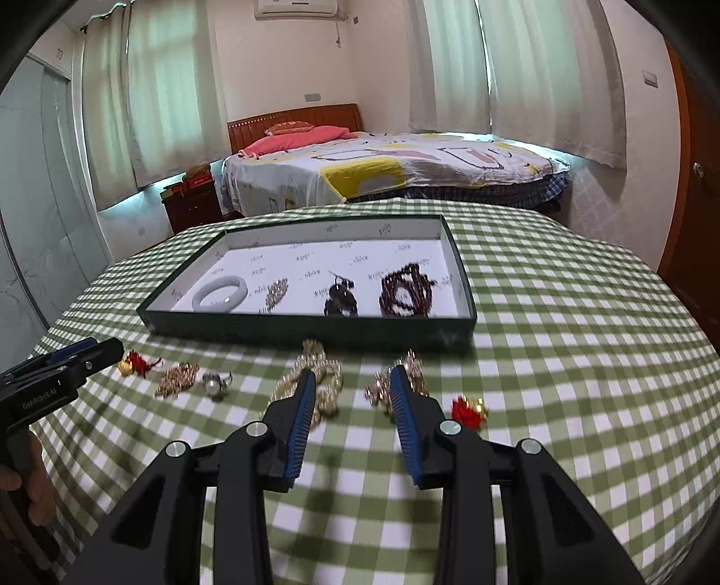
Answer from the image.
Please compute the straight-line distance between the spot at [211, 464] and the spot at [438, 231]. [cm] 34.8 cm
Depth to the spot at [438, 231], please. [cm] 33.9 cm
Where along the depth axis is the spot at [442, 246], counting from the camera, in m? 0.329 m
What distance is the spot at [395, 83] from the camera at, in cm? 180.8 cm
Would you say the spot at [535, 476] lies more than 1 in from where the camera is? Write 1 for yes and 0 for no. 1
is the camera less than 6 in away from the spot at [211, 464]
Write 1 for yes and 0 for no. 1
